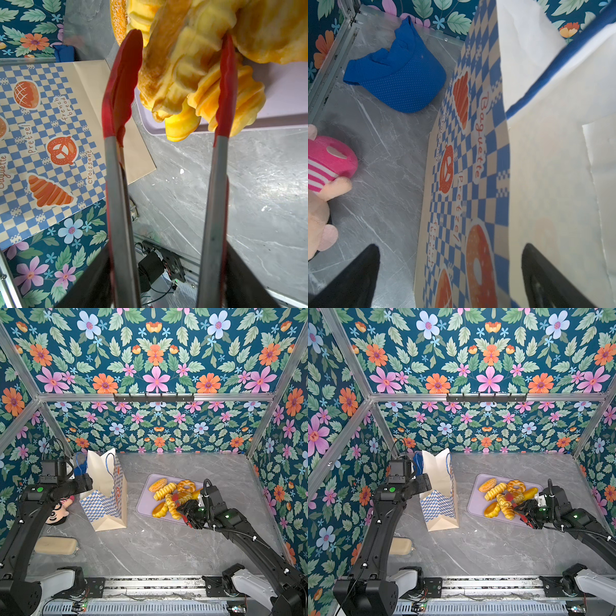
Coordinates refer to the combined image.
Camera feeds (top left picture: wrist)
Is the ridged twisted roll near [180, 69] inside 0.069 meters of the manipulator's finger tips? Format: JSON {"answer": false}
